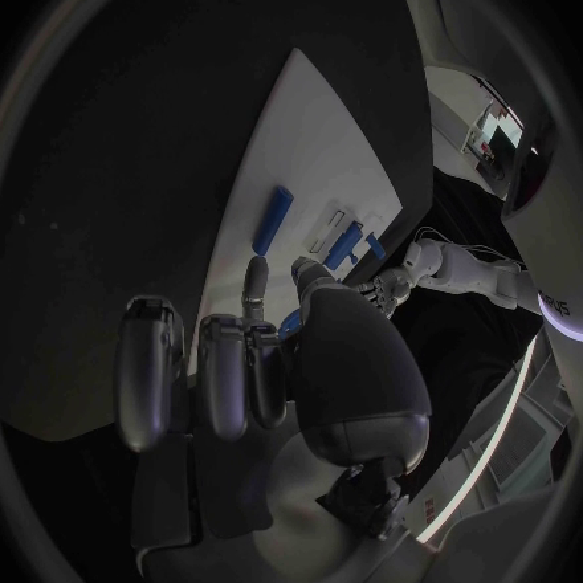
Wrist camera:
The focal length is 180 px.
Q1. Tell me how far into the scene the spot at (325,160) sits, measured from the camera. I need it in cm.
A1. 13.9 cm

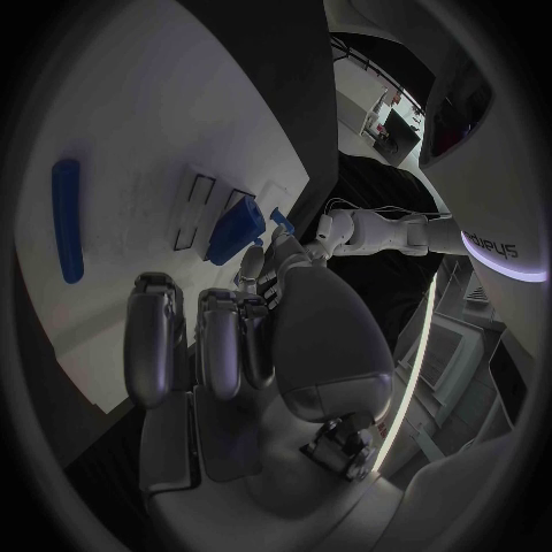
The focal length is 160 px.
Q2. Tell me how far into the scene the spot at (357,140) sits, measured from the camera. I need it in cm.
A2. 117.4 cm

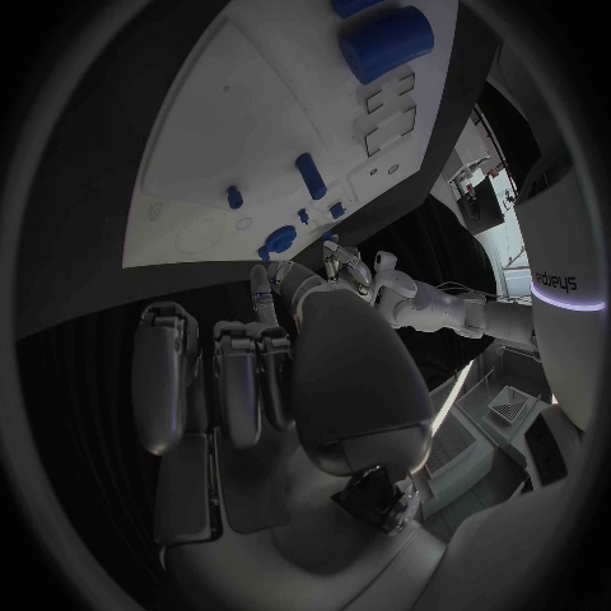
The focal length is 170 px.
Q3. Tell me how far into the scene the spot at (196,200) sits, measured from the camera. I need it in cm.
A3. 12.7 cm

